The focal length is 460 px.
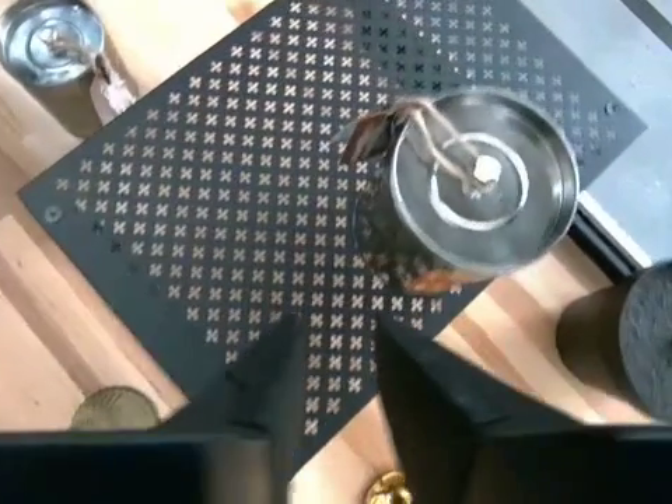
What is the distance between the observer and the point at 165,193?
0.251 meters

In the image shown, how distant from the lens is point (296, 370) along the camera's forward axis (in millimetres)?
88

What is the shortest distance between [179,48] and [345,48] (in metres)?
0.199

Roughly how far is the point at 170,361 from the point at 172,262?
53 mm

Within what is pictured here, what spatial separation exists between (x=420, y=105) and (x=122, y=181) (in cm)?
16.7

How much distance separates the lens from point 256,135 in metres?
0.263

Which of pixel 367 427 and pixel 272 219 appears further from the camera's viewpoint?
pixel 367 427

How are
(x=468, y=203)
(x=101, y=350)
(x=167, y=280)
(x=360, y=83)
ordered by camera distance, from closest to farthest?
(x=468, y=203) < (x=167, y=280) < (x=360, y=83) < (x=101, y=350)

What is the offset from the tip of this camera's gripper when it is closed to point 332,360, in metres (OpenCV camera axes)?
(-0.004, 0.040, 0.138)

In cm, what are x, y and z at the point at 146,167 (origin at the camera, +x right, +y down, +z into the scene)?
(-10.8, -4.8, 25.0)

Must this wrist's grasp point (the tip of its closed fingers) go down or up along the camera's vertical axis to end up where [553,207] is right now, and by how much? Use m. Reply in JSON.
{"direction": "up", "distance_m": 0.037}

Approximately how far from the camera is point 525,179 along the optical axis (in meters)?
0.190

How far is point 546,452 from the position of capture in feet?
0.148

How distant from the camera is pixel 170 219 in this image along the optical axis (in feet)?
0.810

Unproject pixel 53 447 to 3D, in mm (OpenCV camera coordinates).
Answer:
(-21, 15, 33)

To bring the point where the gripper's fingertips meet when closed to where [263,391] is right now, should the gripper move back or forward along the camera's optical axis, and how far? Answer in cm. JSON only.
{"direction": "back", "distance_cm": 4.3}

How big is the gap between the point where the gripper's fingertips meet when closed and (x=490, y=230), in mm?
98

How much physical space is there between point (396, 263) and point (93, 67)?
0.838 feet

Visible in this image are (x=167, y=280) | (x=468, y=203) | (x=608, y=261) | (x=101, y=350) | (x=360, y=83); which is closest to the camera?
(x=468, y=203)

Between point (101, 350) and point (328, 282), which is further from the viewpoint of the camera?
point (101, 350)

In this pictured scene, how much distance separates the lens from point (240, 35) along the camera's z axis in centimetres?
27.2

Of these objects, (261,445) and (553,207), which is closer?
(261,445)

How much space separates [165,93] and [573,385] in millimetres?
401

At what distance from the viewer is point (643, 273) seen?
13.54 inches

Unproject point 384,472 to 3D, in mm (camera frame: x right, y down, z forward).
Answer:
(39, 181, 374)

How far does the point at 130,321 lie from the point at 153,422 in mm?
145

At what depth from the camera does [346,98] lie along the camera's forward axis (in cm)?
27.8
